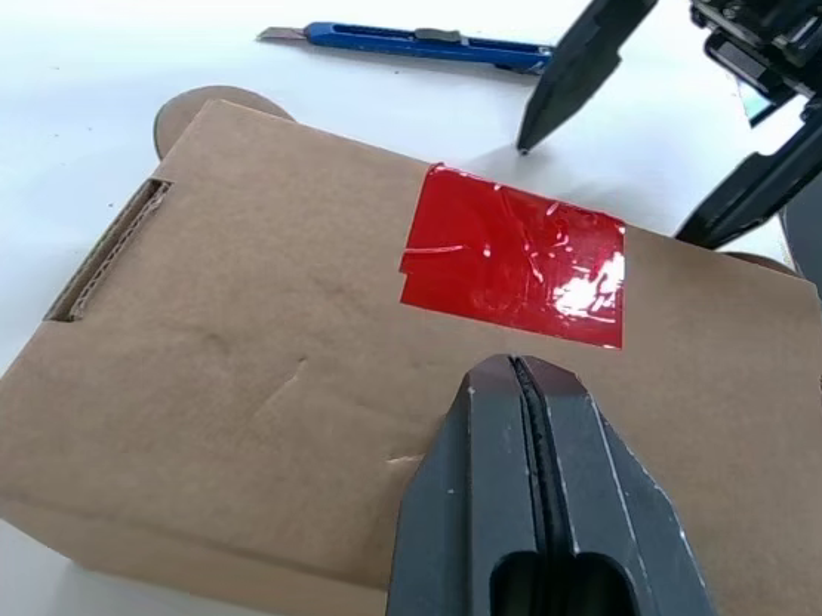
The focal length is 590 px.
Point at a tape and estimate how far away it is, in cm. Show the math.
Location: (514, 256)
Edge pixels: (408, 232), (622, 279)
Size in pixels = √((622 - 408)² + (279 - 232)²) = 219 px
Physical size ≈ 5.0 cm
Depth = focal length · physical size / size in pixels = 590 · 5.0 / 219 = 13.5 cm
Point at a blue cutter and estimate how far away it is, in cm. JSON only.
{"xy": [413, 42], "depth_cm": 25.4}
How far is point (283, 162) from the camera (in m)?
0.127
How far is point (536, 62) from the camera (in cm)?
26.2
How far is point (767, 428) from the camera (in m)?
0.119
